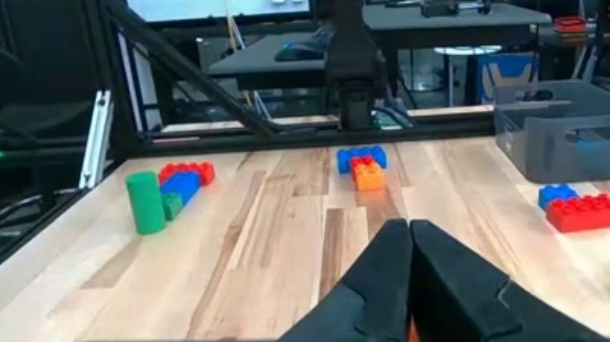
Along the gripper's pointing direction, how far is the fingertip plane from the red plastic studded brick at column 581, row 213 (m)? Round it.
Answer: 0.33 meters
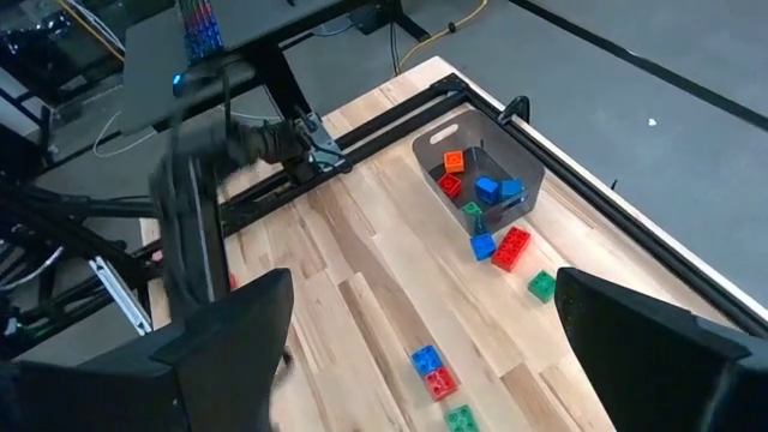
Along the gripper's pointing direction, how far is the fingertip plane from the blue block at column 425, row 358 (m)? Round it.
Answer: 0.32 meters
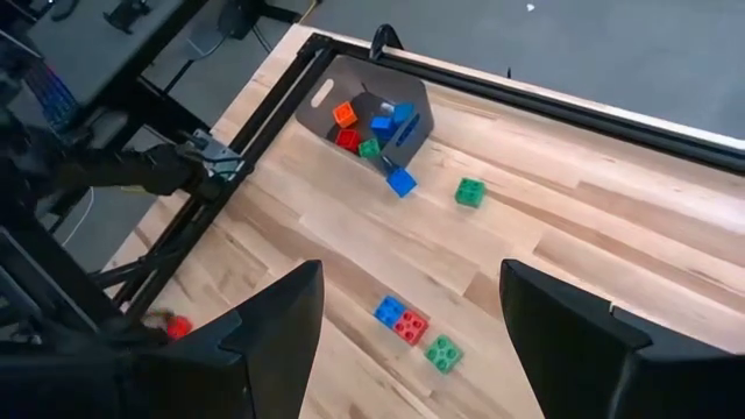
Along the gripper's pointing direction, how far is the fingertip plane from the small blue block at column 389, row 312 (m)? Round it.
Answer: 0.32 meters
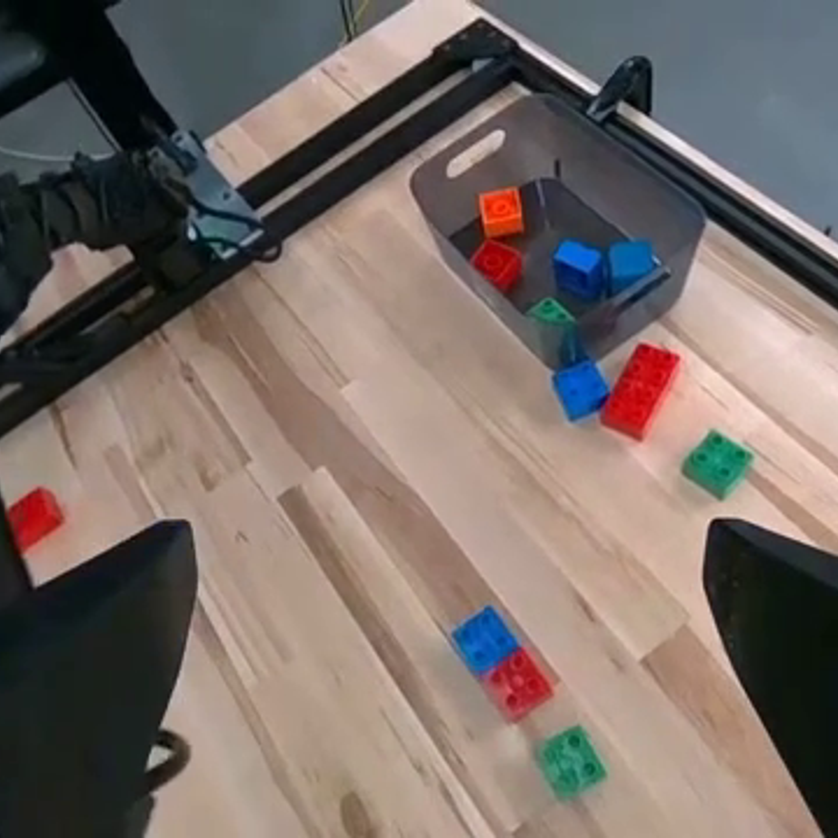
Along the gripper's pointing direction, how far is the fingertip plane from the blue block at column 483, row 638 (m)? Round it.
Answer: 0.30 meters
